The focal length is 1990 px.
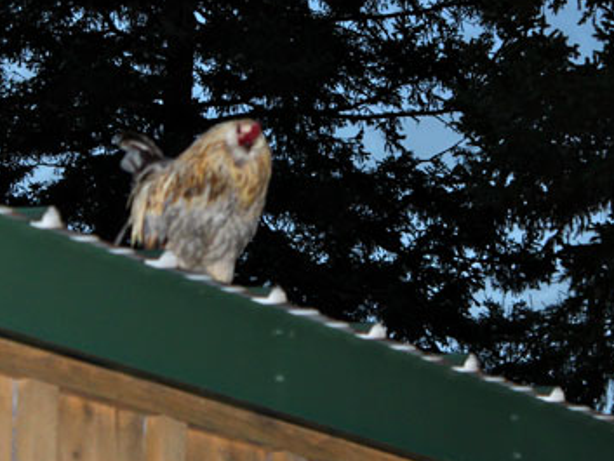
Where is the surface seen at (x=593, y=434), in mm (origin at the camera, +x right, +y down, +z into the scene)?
(848, 601, 5890)

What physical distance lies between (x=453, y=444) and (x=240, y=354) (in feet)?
3.01

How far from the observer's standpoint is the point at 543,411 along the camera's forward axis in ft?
18.7

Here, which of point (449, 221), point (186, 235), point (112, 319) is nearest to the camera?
point (112, 319)

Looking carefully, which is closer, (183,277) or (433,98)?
(183,277)

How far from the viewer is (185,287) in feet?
14.9

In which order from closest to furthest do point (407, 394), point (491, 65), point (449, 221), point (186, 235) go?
point (407, 394)
point (186, 235)
point (491, 65)
point (449, 221)

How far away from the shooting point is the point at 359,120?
24.9 m

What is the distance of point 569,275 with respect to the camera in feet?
70.6

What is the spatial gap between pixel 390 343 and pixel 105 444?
917 mm

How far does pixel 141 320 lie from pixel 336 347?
2.18 ft

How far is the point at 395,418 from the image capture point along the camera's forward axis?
5146 mm

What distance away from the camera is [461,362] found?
5.50 m

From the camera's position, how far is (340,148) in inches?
963

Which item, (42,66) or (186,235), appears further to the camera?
(42,66)

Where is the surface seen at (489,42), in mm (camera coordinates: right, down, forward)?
(1868, -1920, 20245)

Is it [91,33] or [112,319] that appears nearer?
[112,319]

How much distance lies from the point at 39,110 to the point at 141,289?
798 inches

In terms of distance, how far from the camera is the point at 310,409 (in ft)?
16.0

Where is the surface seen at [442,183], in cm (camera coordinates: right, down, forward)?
(167, -58, 2440)

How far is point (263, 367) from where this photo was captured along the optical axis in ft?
15.6

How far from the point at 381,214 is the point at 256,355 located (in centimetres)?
1979

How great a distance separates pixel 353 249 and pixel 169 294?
19647 mm
